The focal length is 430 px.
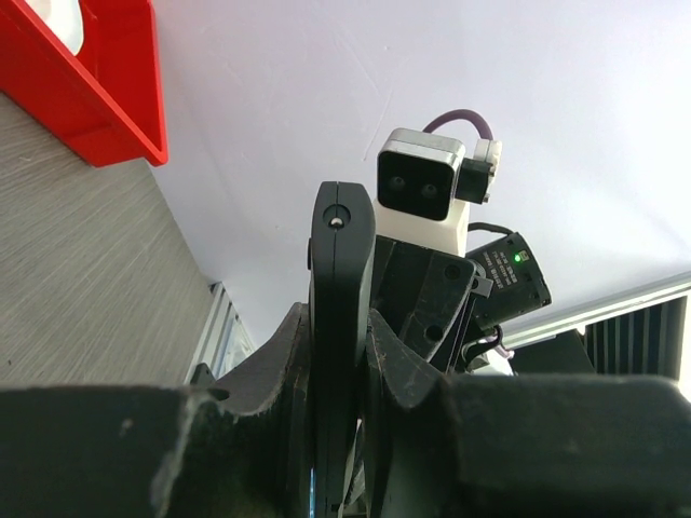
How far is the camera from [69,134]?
405mm

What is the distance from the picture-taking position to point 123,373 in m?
0.407

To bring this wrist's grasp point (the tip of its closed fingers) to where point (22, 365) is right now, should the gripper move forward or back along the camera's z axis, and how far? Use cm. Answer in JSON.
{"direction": "forward", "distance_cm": 14.7}

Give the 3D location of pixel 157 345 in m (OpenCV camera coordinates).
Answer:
(-0.216, 0.097, 0.481)

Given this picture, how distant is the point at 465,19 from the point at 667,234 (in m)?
0.568

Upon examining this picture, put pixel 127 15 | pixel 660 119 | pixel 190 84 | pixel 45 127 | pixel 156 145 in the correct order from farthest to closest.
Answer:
pixel 660 119 > pixel 190 84 > pixel 127 15 > pixel 156 145 > pixel 45 127

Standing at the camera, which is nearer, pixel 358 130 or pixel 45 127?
pixel 45 127

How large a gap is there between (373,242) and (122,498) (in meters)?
0.068

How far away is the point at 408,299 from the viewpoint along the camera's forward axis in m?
0.219

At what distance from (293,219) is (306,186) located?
6.3 centimetres

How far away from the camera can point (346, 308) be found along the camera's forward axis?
0.291 feet

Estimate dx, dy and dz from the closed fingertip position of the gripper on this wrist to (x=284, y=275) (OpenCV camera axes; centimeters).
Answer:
(-11.0, 0.8, 62.7)

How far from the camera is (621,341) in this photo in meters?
3.402

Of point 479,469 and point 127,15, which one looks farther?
point 127,15

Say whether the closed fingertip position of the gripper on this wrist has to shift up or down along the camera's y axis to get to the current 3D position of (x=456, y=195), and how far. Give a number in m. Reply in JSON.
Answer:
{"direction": "up", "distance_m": 0.053}

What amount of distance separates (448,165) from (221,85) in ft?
1.726

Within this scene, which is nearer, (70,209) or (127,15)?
(70,209)

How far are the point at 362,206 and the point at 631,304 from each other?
94.7 cm

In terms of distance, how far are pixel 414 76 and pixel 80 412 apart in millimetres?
690

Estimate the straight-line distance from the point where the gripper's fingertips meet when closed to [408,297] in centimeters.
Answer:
7.9

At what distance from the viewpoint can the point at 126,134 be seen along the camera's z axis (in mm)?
408

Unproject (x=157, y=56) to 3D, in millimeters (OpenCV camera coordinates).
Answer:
(-238, -258, 528)

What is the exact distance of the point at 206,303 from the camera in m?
0.670

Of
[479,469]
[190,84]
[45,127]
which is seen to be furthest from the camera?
[190,84]

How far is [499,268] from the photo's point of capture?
284 mm

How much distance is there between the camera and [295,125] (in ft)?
2.171

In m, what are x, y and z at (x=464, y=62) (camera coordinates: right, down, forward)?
(0.180, -0.303, 0.640)
